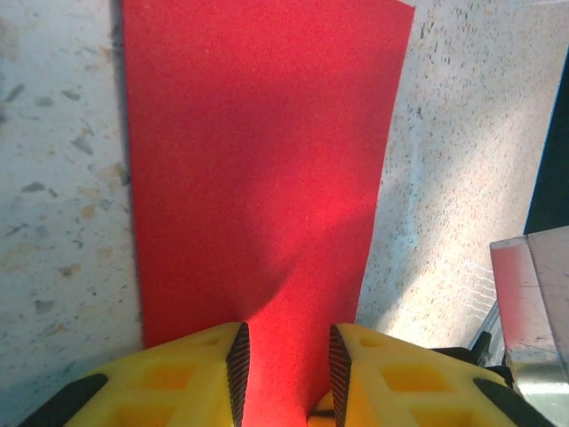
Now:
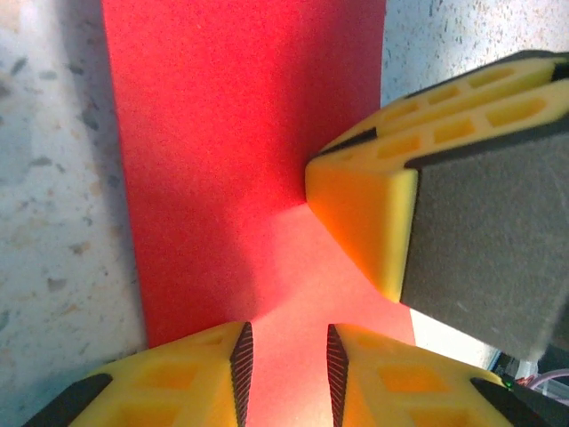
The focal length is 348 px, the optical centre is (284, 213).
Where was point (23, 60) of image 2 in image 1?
[20, 87]
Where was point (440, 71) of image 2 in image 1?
[428, 91]
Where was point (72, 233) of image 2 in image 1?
[62, 256]
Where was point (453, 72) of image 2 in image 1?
[440, 94]
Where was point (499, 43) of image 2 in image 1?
[485, 63]
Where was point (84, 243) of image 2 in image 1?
[73, 265]
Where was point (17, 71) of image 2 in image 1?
[13, 98]
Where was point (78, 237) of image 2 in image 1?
[68, 260]
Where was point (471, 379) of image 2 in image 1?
on the gripper
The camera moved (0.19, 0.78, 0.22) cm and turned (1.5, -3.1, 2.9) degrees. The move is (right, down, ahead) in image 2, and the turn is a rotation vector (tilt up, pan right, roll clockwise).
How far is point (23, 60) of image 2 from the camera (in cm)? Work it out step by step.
Same point in image 1: (20, 87)
Lens distortion: small
With the camera's turn undone = (20, 87) rotated by (-1.5, 3.1, -2.9) degrees = (45, 114)
Disparity in y = 114 - 60 = 54 px
Pixels from centre = 114 - 213 = -99 px
Depth = (focal length * move down - pixels from centre * move ahead) / disparity = (348 * 0.78 - (-99) * 0.22) / 54 = (271.44 - (-21.78)) / 54 = 293.22 / 54 = 5.4 cm
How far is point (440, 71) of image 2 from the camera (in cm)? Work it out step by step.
Same point in image 1: (428, 91)
Lens distortion: small
With the camera's turn undone = (428, 91) rotated by (-1.5, 3.1, -2.9) degrees = (443, 91)
Disparity in y = 91 - 71 = 20 px
Pixels from centre = 91 - 213 = -122 px
Depth = (focal length * move down - pixels from centre * move ahead) / disparity = (348 * 0.78 - (-122) * 0.22) / 20 = (271.44 - (-26.84)) / 20 = 298.28 / 20 = 14.9 cm
